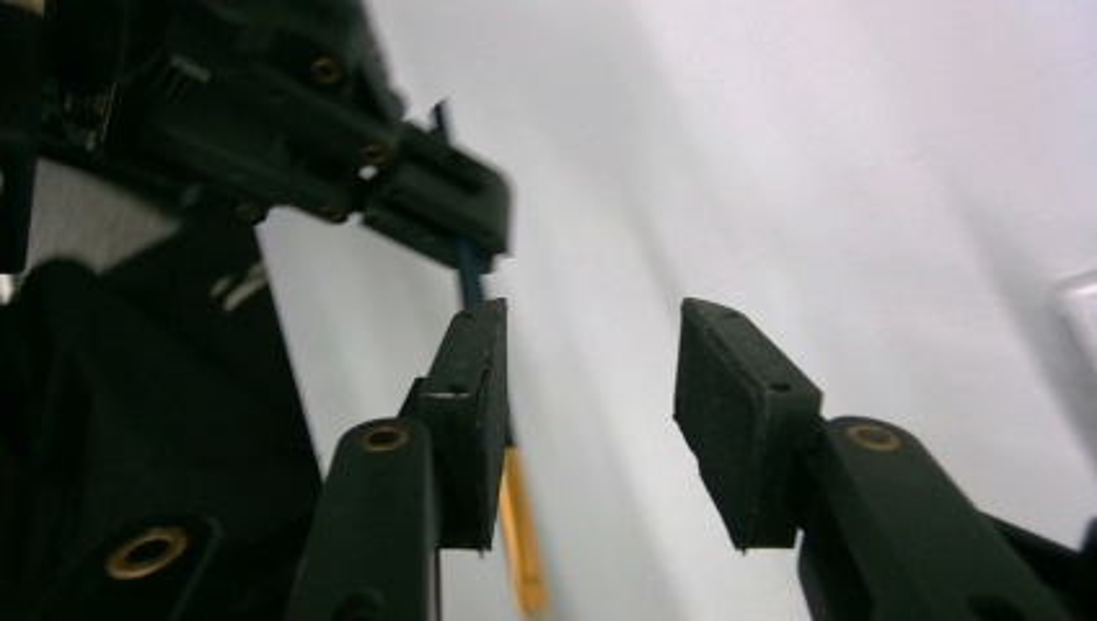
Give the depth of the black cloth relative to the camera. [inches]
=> 11.3 inches.
